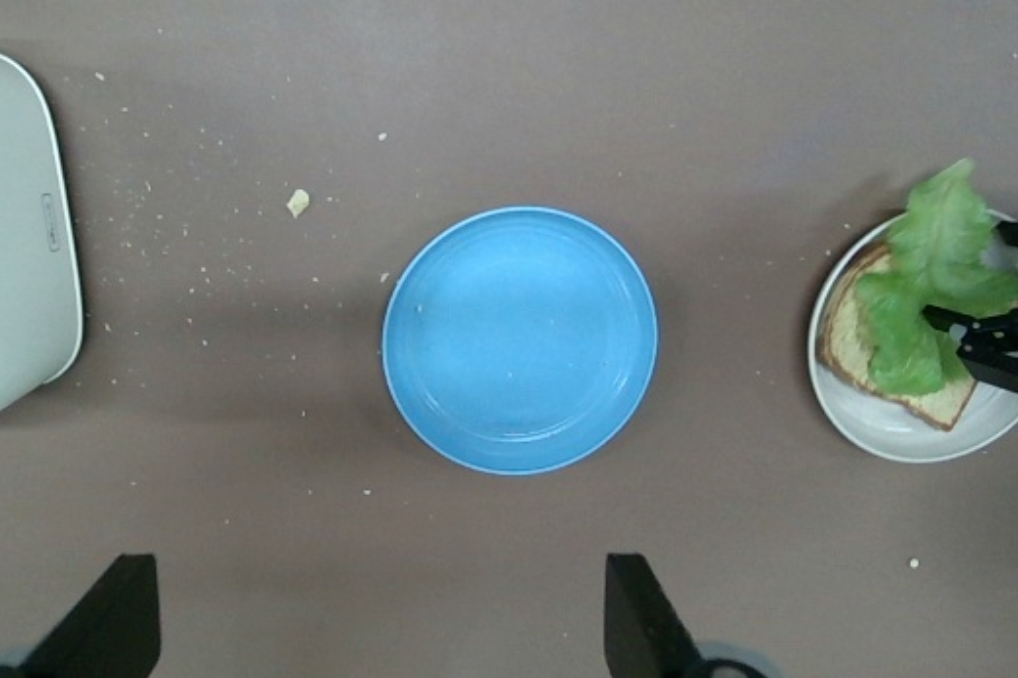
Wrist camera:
Someone facing the camera is told to glance toward the sandwich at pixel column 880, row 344. With 12 o'clock straight ahead, should they glance nearer 9 o'clock or 3 o'clock?
A: 3 o'clock
B: 9 o'clock
B
To bring the sandwich to the middle of the view, should the image content be dragged left or right?
A: right
B: left
B
